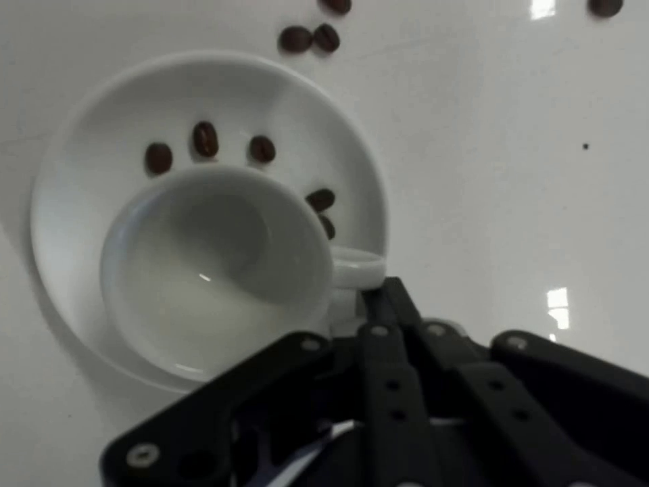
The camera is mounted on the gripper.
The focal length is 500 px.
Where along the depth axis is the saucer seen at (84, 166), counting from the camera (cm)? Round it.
It's roughly 17 centimeters from the lens.
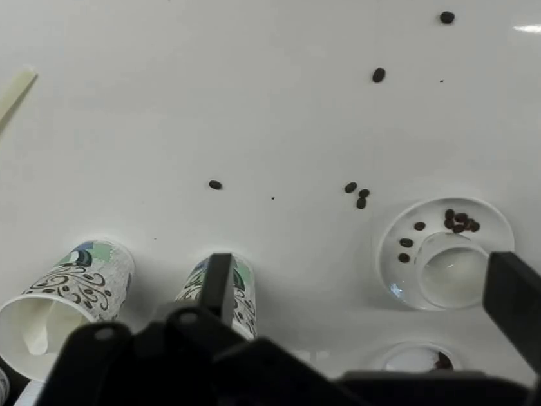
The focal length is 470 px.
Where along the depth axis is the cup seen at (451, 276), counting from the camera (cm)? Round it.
It's roughly 42 centimeters from the lens.
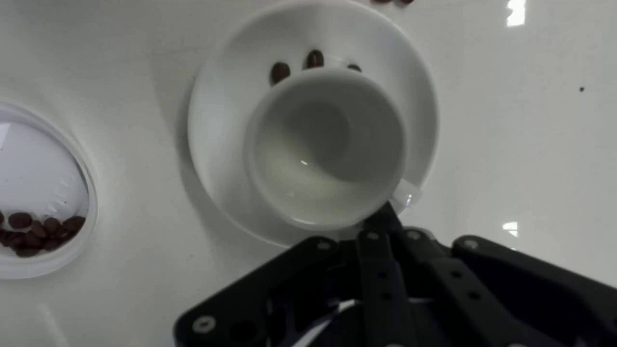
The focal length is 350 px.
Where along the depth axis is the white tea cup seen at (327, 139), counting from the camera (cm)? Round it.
It's roughly 18 centimeters from the lens.
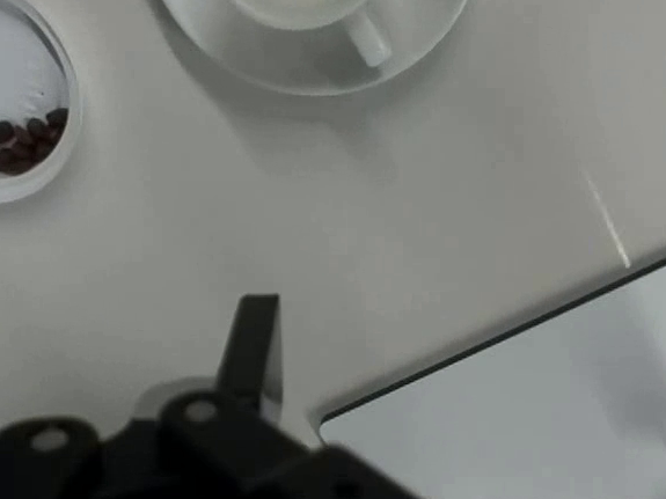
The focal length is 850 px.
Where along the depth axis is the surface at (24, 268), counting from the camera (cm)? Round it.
It's roughly 38 centimeters from the lens.
